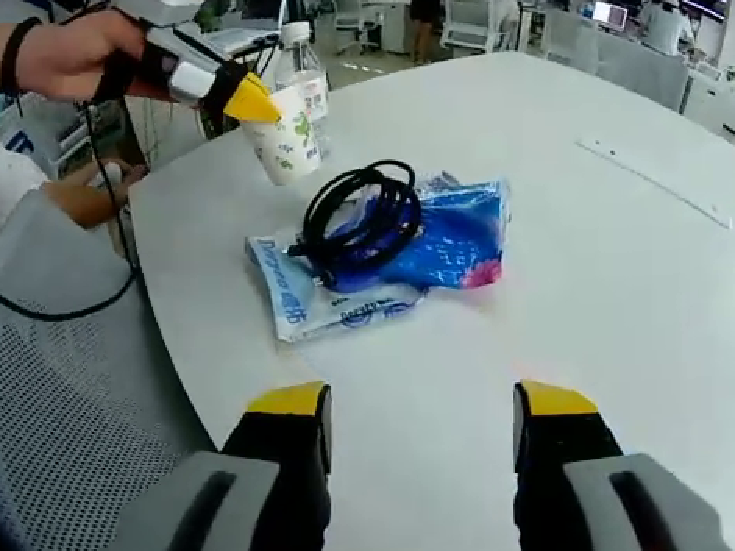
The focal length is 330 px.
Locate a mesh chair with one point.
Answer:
(71,420)

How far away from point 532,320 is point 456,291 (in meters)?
0.065

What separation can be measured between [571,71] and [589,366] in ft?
3.224

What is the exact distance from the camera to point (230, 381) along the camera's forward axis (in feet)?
0.722

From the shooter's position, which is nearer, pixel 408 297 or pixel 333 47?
pixel 408 297

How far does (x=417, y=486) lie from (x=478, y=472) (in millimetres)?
37

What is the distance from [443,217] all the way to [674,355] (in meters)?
0.242

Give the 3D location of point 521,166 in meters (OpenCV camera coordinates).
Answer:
(0.193, -0.136, 0.366)

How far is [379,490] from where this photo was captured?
0.543 ft

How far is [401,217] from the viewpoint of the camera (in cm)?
26.4

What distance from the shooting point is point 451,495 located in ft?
0.519

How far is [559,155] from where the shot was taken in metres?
0.382

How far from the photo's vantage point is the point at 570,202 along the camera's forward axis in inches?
12.37

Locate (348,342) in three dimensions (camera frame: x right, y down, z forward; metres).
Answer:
(-0.014, 0.049, 0.235)

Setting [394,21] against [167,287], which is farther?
[394,21]

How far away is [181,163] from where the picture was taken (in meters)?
0.452

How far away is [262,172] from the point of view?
400 millimetres

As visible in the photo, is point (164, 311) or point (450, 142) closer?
point (164, 311)
